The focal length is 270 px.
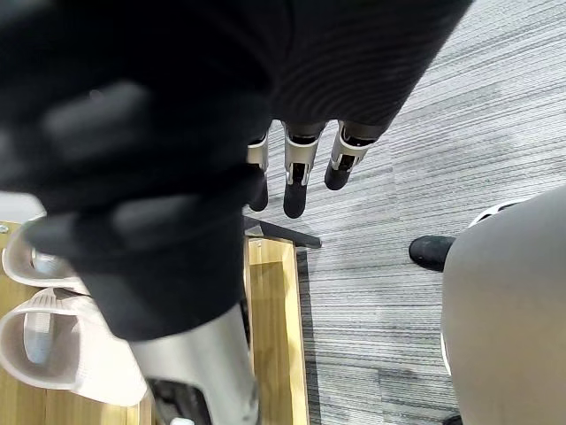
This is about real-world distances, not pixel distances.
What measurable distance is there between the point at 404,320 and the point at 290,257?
25.5 centimetres

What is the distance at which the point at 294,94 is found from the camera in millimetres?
72

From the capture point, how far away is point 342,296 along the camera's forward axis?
0.59 metres

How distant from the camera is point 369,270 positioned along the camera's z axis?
563mm

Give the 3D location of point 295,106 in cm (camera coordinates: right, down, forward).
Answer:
(0.6, -3.5, 7.8)

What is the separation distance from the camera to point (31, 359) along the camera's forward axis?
0.867 ft

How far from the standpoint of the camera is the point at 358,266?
57.5 cm

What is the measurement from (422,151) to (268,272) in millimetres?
404

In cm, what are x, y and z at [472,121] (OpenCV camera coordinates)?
(37.8, -19.5, 50.0)

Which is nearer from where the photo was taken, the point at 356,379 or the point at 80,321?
the point at 80,321

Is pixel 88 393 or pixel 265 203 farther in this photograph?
pixel 88 393

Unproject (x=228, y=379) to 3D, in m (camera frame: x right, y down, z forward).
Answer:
(-0.011, 0.036, 0.062)

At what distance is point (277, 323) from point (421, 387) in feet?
0.95

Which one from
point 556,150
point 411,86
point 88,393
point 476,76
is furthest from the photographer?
point 476,76

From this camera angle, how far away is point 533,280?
0.09 m

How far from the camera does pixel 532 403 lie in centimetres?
9.0

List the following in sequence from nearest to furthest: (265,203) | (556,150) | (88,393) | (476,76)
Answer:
(265,203)
(88,393)
(556,150)
(476,76)

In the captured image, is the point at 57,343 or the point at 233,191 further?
the point at 57,343

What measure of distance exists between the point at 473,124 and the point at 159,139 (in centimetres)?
63.0

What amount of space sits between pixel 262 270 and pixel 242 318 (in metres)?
0.52

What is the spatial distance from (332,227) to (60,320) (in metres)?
0.50

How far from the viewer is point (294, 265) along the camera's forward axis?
0.56 meters

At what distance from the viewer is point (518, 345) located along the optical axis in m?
0.10
